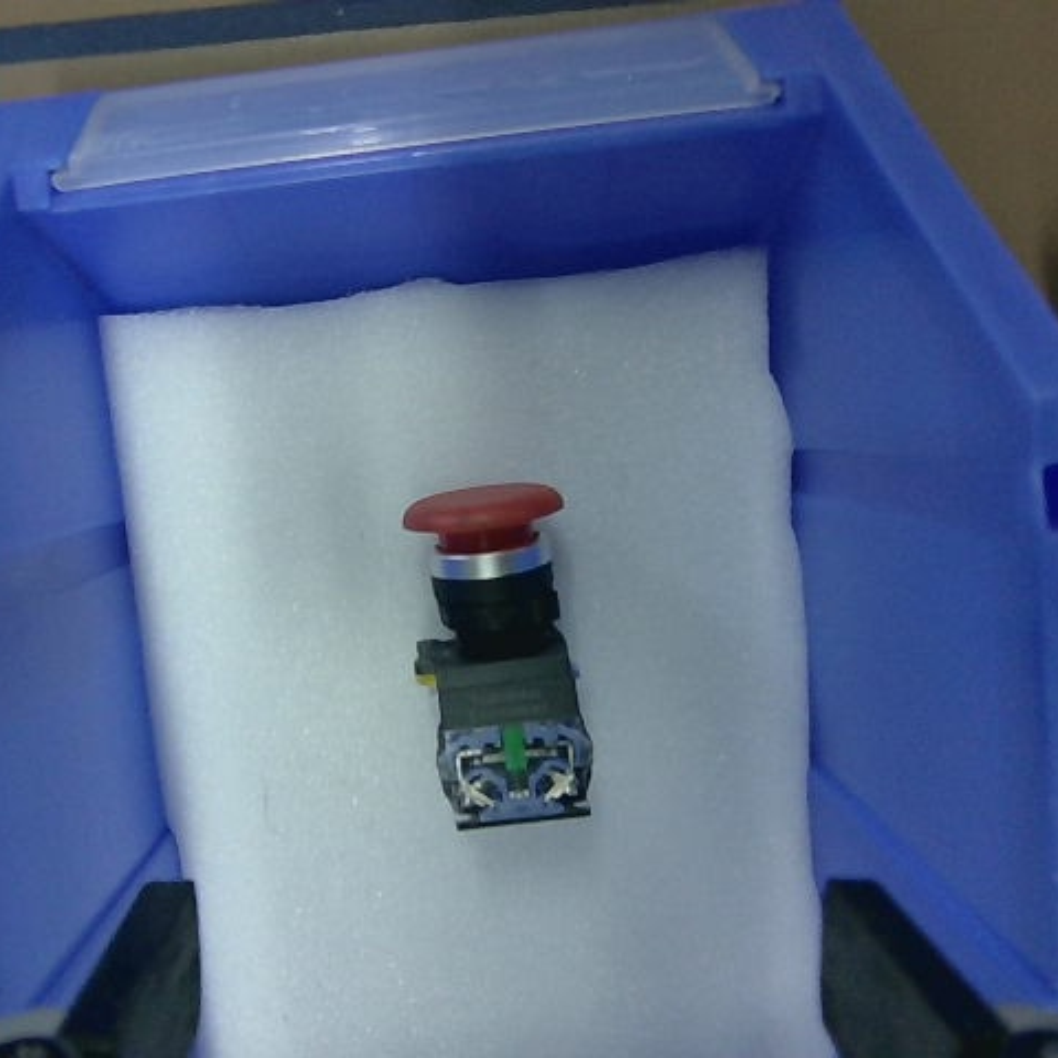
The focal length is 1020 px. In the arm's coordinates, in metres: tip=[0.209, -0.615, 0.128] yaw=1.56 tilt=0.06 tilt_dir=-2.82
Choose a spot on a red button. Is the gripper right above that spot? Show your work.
Red button: at (481, 519)
Spot straight below the gripper: (502, 758)
Offset right in the picture ≈ -0.004 m
Offset up in the picture ≈ 0.057 m
Picture right, in the arm's axes = (cos(yaw), sin(yaw)) = (cos(1.56), sin(1.56)) = (0.011, 1.000)
Picture up, in the arm's axes = (-sin(yaw), cos(yaw)) = (-1.000, 0.011)
Move = offset right × picture right + offset up × picture up = -0.004 × (0.011, 1.000) + 0.057 × (-1.000, 0.011) = (-0.057, -0.003) m
Goal = tip + move = (0.209, -0.615) + (-0.057, -0.003) = (0.152, -0.618) m
Distance to move = √((-0.057)² + (-0.003)²) = 0.057 m
Lined up (within 0.02 m)? 0.057 ≥ 0.02, so no
